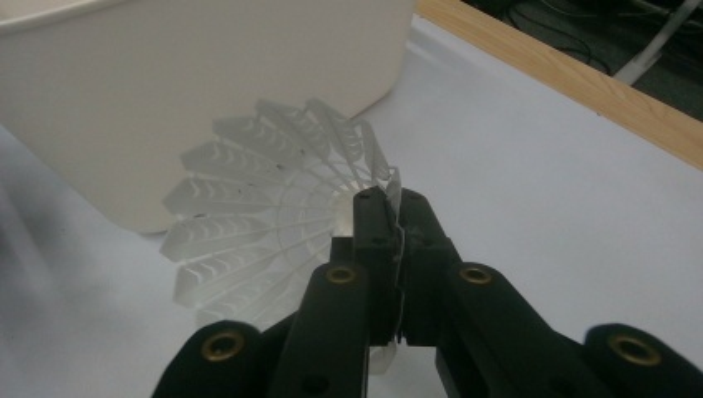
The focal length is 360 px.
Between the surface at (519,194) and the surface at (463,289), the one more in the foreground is the surface at (463,289).
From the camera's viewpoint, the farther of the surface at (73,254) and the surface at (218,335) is the surface at (73,254).
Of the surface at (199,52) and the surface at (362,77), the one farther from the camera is the surface at (362,77).
